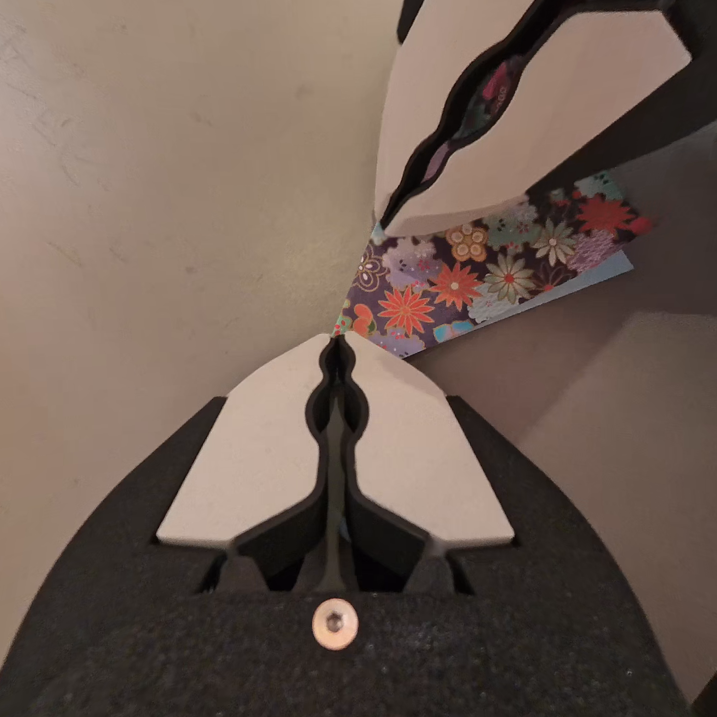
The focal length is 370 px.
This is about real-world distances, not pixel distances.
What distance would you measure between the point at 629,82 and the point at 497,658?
0.393 feet

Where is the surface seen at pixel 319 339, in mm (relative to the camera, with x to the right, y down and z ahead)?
(-13, -6, 119)

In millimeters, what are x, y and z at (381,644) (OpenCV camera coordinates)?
(3, 36, 46)

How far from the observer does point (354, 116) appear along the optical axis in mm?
167

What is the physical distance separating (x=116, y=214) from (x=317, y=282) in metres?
0.09

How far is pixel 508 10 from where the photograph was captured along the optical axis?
0.317 ft

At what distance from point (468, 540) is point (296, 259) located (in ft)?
0.40

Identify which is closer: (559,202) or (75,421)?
(75,421)

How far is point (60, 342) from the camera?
13.5 cm

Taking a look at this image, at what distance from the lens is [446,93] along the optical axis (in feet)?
0.37

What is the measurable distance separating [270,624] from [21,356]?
0.15m

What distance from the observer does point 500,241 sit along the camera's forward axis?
6.35 inches

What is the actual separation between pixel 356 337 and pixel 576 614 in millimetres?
86

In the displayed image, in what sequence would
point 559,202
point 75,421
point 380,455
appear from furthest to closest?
point 559,202 → point 75,421 → point 380,455

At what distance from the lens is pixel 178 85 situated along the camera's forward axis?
0.16m

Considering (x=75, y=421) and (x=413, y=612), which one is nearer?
(x=413, y=612)

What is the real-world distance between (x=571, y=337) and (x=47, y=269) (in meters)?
0.21

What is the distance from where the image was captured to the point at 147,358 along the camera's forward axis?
137 millimetres

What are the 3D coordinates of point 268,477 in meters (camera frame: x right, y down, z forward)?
(-0.018, 0.024, 0.072)

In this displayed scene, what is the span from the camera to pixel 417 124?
0.12 meters

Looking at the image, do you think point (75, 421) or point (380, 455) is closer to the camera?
point (380, 455)

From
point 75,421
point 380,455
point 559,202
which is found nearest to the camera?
point 380,455

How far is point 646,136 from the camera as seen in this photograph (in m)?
0.09
